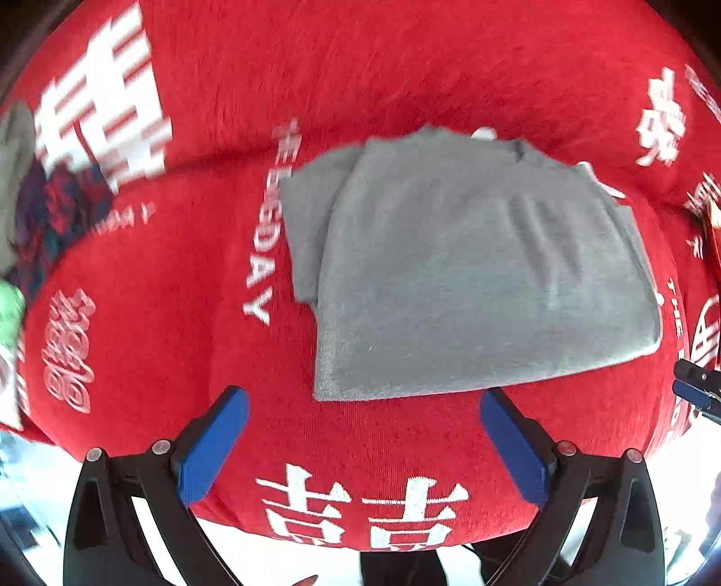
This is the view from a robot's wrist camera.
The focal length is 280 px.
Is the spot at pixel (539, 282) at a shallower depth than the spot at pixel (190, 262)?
Yes
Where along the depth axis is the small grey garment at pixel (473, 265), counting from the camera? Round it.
24cm
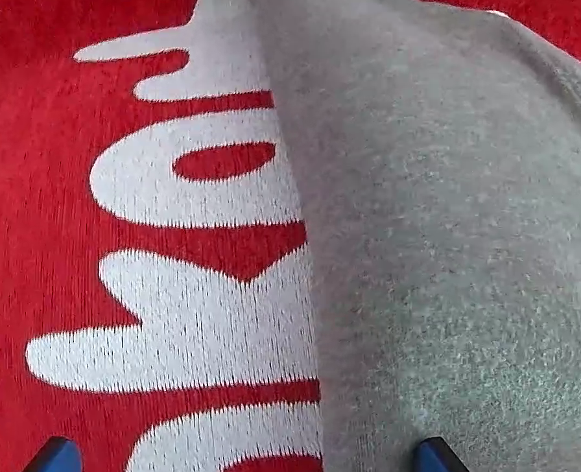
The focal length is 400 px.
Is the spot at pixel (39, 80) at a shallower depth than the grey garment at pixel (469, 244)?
No
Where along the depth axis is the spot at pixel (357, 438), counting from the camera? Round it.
11cm
